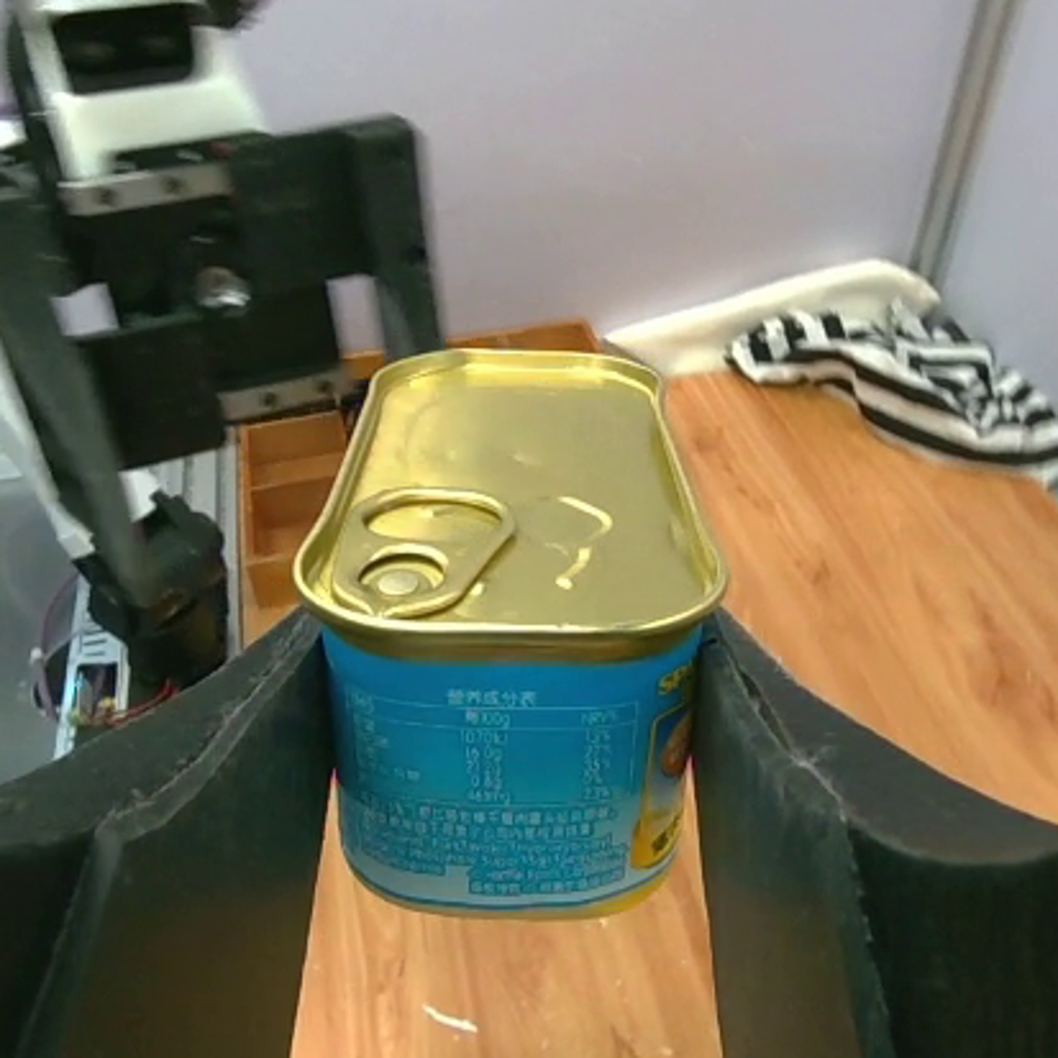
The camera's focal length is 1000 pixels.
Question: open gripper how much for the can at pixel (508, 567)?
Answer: 1.8 inches

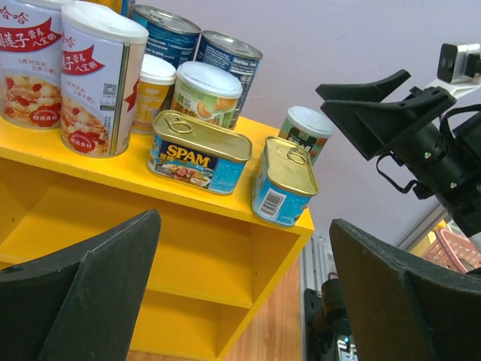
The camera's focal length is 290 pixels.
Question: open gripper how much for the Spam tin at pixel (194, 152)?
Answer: 3.6 inches

